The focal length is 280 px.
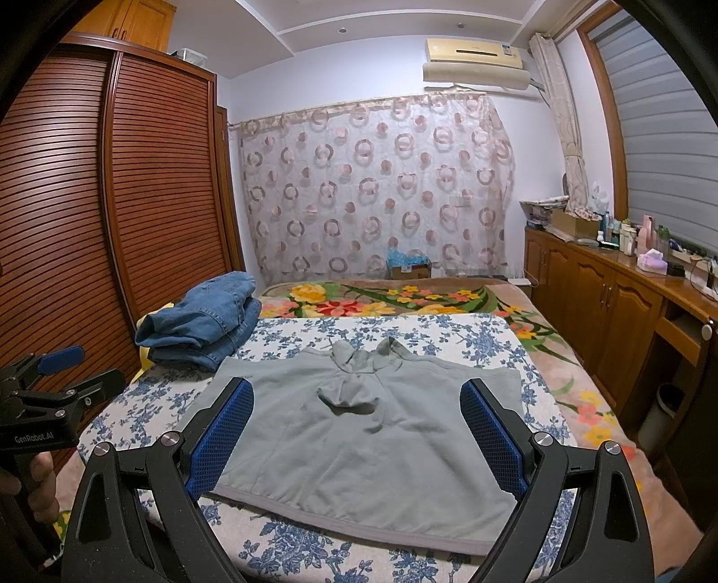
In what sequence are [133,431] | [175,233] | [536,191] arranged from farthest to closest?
[536,191], [175,233], [133,431]

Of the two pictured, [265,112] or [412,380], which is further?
[265,112]

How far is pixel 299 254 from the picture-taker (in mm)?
2283

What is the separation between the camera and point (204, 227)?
1.18 metres

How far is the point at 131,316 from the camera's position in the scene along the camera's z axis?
30.25 inches

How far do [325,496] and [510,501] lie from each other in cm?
16.5

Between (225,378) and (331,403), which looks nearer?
(331,403)

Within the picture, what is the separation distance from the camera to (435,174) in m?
1.89

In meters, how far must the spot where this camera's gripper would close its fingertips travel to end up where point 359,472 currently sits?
0.15

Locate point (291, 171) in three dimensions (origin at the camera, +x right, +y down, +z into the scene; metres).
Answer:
(-0.528, -1.103, 2.036)

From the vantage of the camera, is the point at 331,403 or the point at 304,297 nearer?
the point at 331,403

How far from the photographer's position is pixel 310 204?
6.928 ft

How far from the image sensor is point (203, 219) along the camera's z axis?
3.834 feet

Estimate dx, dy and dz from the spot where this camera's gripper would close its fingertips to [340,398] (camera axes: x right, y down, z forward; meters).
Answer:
(-0.018, 0.069, 0.179)

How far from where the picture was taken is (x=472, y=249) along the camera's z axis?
6.661 ft

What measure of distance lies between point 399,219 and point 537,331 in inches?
57.39

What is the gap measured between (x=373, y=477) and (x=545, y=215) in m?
2.16

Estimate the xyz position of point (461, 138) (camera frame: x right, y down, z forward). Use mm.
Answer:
(812, -1293, 1737)

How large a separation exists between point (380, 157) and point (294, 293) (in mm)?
1276

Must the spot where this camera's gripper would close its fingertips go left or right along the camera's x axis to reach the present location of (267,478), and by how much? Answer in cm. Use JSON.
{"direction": "left", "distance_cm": 8.6}

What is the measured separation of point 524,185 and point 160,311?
2391 mm

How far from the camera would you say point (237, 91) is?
185.0cm

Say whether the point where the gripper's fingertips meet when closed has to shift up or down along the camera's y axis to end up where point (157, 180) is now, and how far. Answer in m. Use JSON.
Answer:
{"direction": "up", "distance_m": 0.558}

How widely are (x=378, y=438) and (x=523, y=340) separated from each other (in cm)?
80.5

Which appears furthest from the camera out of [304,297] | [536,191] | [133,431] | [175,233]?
[536,191]

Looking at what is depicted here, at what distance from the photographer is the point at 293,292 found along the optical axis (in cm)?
147.5

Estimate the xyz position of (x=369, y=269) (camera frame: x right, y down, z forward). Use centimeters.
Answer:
(11.2, -30.6, 223.4)
